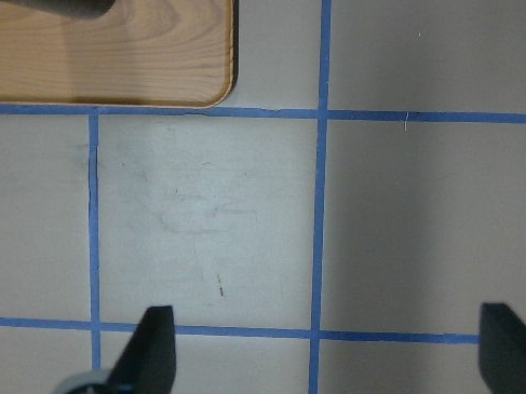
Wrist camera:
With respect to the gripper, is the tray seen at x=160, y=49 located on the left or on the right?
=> Should be left.
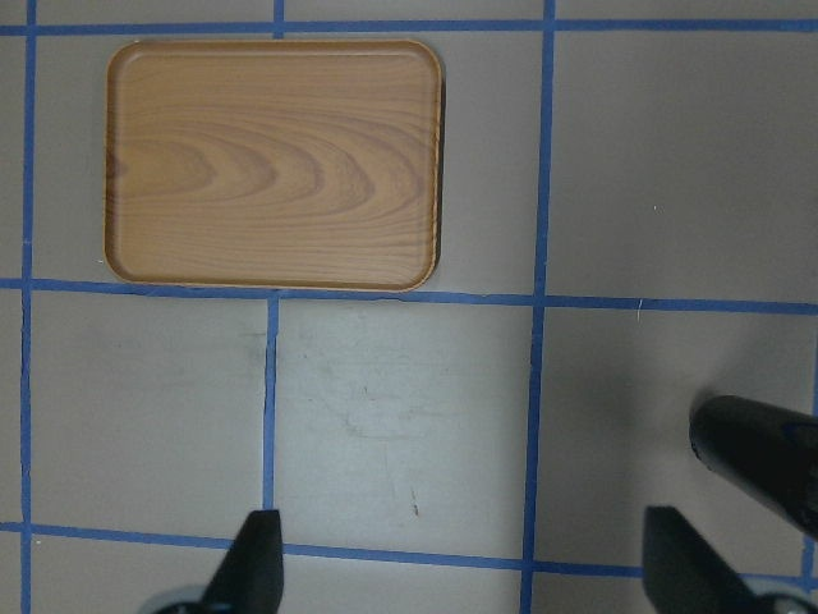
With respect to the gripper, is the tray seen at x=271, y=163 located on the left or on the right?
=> Should be left.
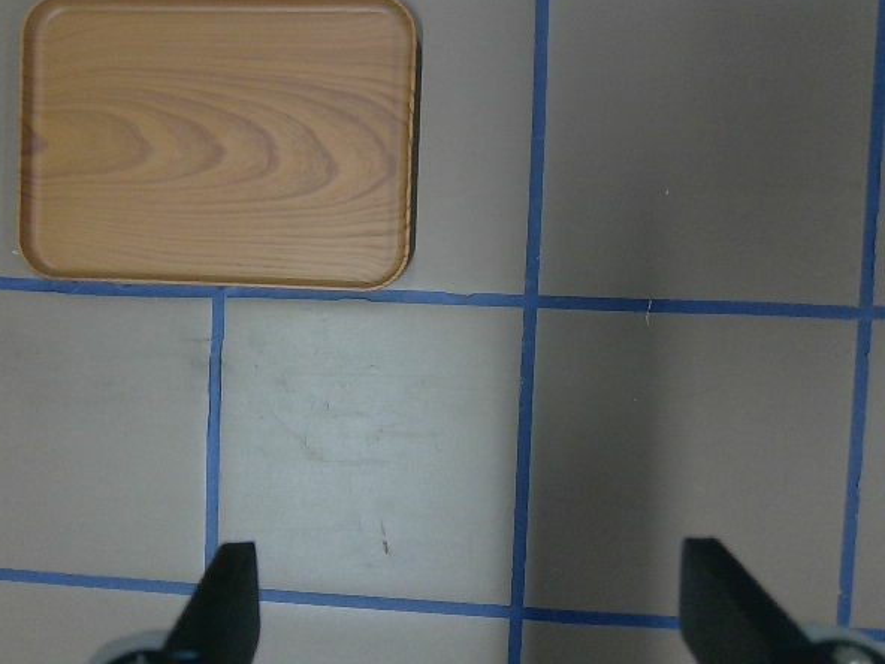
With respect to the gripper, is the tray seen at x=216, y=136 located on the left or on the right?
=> Should be left.
